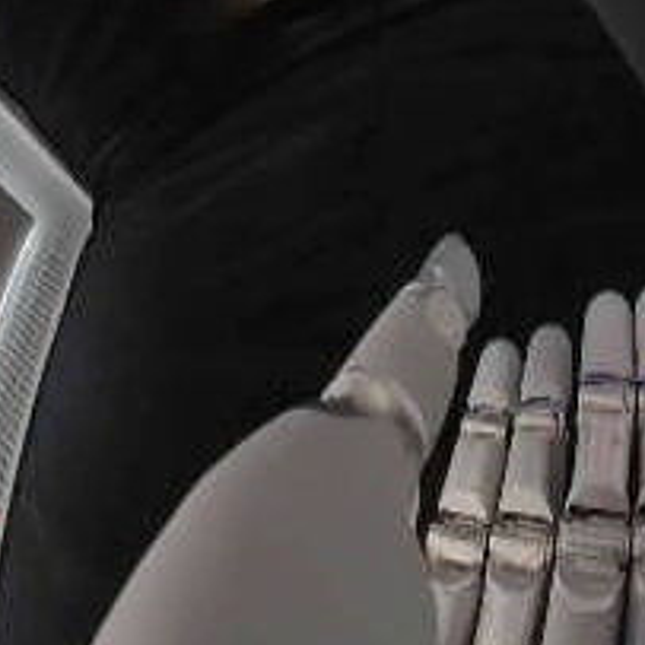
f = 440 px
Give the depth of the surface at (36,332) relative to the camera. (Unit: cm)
150.5 centimeters

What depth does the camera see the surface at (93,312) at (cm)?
141.6 centimeters

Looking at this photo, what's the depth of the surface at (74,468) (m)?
1.114 meters

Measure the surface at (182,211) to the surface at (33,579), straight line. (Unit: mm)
1011 millimeters

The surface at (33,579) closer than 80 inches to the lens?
Yes

